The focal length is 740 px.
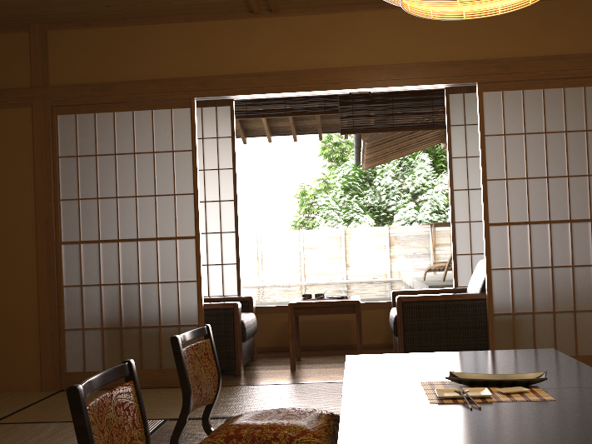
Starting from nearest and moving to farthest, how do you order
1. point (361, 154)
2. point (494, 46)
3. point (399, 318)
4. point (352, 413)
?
1. point (352, 413)
2. point (494, 46)
3. point (399, 318)
4. point (361, 154)

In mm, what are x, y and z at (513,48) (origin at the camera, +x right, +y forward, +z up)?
(1431, 4855, 1140)

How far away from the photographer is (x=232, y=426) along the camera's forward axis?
9.99 ft

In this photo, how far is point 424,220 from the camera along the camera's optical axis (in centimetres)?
1649

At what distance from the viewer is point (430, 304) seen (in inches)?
204

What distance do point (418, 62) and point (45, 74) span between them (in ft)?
8.30

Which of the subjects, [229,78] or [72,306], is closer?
[229,78]

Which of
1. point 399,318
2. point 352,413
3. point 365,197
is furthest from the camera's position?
point 365,197

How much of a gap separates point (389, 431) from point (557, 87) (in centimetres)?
350

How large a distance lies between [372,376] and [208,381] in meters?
0.81

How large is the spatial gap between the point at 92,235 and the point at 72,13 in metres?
4.17

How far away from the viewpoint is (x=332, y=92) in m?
4.99

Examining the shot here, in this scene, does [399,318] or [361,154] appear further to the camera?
[361,154]

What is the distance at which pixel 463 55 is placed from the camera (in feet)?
16.0

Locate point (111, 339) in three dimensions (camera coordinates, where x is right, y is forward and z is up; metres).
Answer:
(-2.06, 8.25, -1.31)

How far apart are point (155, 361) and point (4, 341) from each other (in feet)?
9.61

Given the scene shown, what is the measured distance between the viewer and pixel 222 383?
500cm

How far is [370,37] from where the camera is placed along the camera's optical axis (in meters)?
4.93

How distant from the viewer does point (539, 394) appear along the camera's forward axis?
243 centimetres

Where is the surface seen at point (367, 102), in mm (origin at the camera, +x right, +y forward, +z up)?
(647, 6667, 1080)

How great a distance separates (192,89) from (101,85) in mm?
629

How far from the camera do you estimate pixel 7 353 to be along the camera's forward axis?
5.05 meters

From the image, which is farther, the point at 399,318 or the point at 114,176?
the point at 114,176
